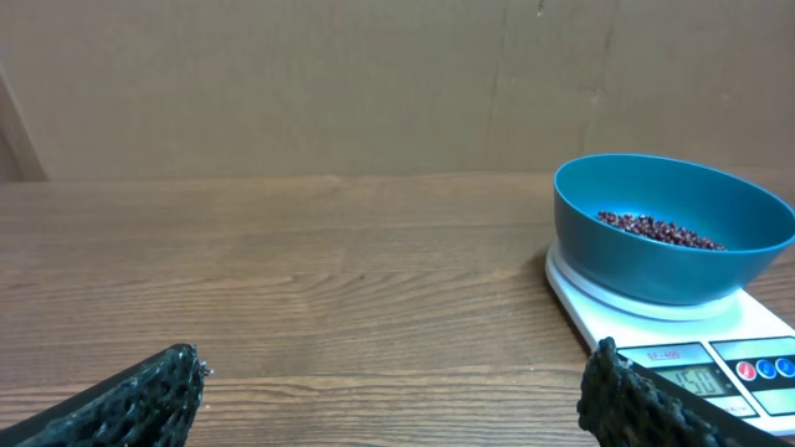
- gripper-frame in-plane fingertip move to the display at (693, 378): Right: 20cm; down: 14cm.
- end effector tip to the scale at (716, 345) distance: 31cm.
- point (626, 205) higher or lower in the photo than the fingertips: Higher.
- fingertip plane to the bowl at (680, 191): 28cm.
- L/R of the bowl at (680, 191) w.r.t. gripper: Right.
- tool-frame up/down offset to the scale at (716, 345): Down: 13cm.
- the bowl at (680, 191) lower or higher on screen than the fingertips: Higher.
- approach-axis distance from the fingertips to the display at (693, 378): 13cm.
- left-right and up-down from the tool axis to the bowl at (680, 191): Right: 27cm; down: 7cm.
